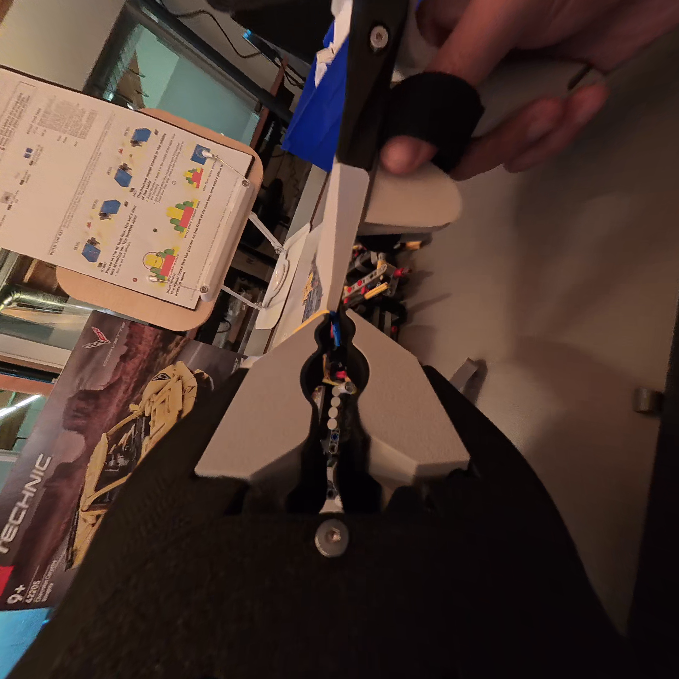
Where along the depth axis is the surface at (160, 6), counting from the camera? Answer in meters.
0.557 m, roughly.
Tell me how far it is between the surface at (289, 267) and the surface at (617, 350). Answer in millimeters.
That's roughly 528 mm.
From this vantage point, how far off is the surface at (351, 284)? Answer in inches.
Roughly 11.8 in from the viewpoint.
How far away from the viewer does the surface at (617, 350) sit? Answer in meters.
Roughly 0.118 m.
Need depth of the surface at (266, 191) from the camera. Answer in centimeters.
Roughly 234.8 cm.
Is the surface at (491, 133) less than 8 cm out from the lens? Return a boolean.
false
